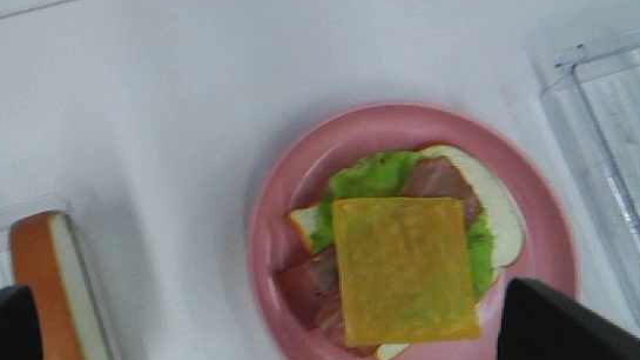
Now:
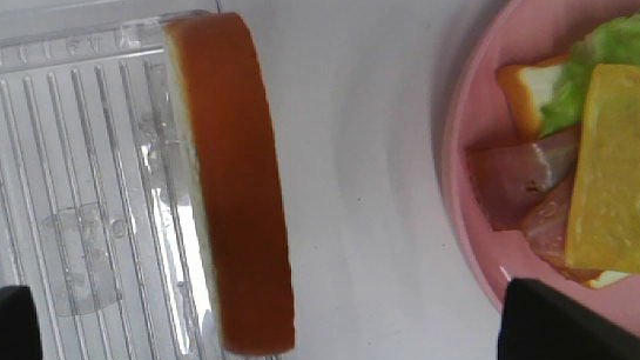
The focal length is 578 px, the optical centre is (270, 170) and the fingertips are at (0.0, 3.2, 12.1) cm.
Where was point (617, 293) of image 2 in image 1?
out of view
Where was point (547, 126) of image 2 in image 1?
[316, 247]
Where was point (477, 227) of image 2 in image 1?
[291, 330]
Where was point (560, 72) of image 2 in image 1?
[317, 209]
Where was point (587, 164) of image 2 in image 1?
[346, 268]
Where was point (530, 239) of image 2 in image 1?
[324, 331]
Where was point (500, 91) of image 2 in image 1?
[291, 229]
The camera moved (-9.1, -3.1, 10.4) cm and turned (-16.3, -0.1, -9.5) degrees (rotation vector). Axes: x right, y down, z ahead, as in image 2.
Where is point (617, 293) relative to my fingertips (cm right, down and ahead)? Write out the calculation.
Match in image 1: out of view, so can't triangulate
Depth ≈ 28.9 cm
Right of the camera ≈ 17.1 cm
Down from the camera ≈ 6.1 cm
From the fingertips = (right, down, depth) − fingertips = (17.1, 6.1, 28.9) − (0.0, 3.2, 12.1) = (17.1, 2.9, 16.8) cm
Between the fingers? no
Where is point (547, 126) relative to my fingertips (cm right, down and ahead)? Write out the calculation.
Match in image 1: (316, 247)
Lens distortion: small
Without the rotation = (316, 247) rotated by (16.3, 0.1, 9.5) degrees = (317, 89)
Shift in x = 317 − 547 = -230 px
Pixels from centre = 317 − 270 = 47 px
Depth = (focal length × move right − pixels from centre × move ahead) ÷ shift = (578 × (-9.1) − 47 × 10.4) ÷ (-230) = (-5259.8 − 488.8) ÷ (-230) = -5748.6 ÷ (-230) = 25.0 cm
Right of the camera = (x − centre x) × depth ÷ focal length = (547 − 270) × 25.0 ÷ 578 = 12.0 cm
Down from the camera = (y − centre y) × depth ÷ focal length = (126 − 170) × 25.0 ÷ 578 = -1.9 cm
From the fingertips = (right, down, depth) − fingertips = (12.0, -1.9, 25.0) − (0.0, 3.2, 12.1) = (12.0, -5.1, 12.9) cm
Between the fingers? no
